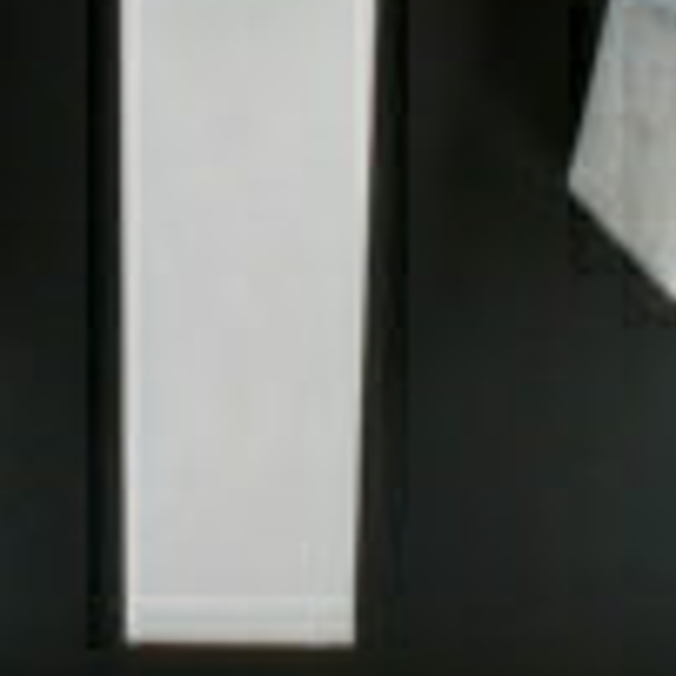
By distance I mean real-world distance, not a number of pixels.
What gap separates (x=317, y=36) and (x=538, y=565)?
7.1cm

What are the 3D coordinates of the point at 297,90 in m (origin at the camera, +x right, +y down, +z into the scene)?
(-0.005, -0.017, 0.130)

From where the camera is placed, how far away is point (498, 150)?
0.16 m

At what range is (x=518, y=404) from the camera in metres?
0.17

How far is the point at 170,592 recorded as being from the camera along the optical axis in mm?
139

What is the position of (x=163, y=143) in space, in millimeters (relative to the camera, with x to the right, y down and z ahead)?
(-21, -14, 129)

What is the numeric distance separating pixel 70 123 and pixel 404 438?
0.193 ft

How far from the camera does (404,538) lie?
172 mm

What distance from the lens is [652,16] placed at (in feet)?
0.49

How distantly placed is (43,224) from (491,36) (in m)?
0.07

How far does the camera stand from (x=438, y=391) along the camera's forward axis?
0.17 m

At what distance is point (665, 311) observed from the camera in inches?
6.72

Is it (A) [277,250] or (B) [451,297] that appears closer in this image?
(A) [277,250]

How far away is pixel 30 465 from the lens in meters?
0.16

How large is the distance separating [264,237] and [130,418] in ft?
0.07

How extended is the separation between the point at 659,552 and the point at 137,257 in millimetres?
92

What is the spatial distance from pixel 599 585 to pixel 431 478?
1.16 inches

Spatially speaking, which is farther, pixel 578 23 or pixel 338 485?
pixel 578 23

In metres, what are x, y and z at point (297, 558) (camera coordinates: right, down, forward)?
(-0.005, 0.017, 0.141)

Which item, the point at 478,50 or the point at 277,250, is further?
the point at 478,50

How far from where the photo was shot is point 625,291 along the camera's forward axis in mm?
169
